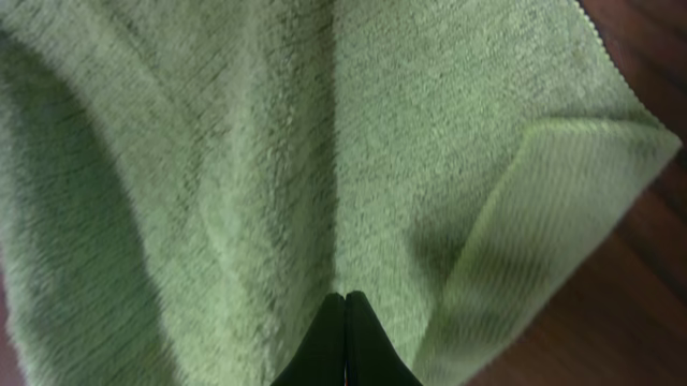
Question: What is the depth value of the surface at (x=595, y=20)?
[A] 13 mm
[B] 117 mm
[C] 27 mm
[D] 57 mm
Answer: B

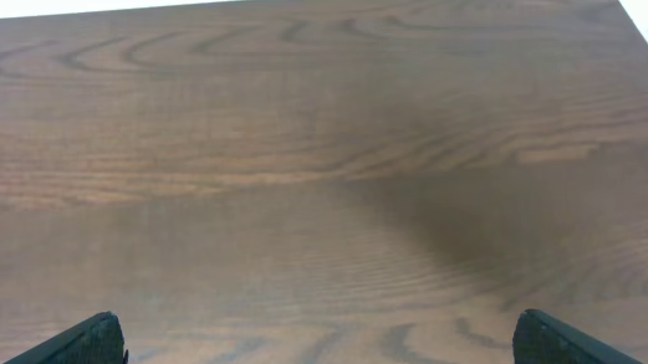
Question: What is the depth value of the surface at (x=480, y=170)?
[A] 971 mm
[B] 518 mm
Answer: B

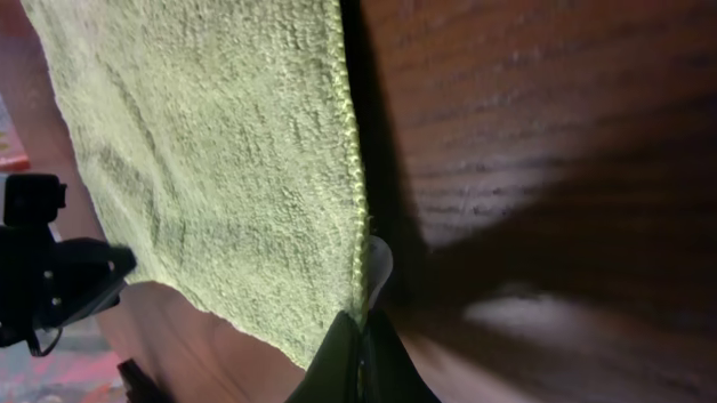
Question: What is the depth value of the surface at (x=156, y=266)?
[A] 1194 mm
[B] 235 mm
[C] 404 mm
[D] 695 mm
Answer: B

